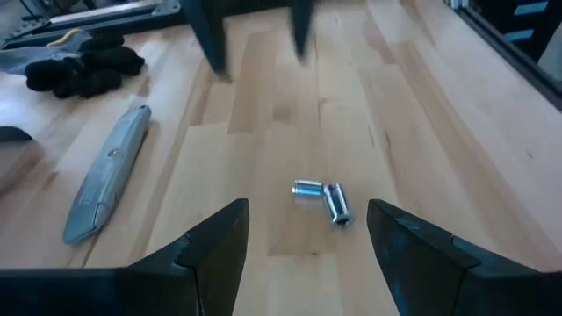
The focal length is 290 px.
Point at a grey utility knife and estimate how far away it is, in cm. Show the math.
Location: (100, 191)
Endpoints: (91, 167), (125, 183)
Apparent span = sqrt((125 - 91)^2 + (183 - 167)^2) = 38 px
Physical span ≈ 3.2 cm
Distance = focal length * physical span / apparent span = 290 * 3.2 / 38 = 24.4 cm
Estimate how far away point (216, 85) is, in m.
0.332
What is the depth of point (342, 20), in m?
0.396
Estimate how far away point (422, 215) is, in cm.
18.4
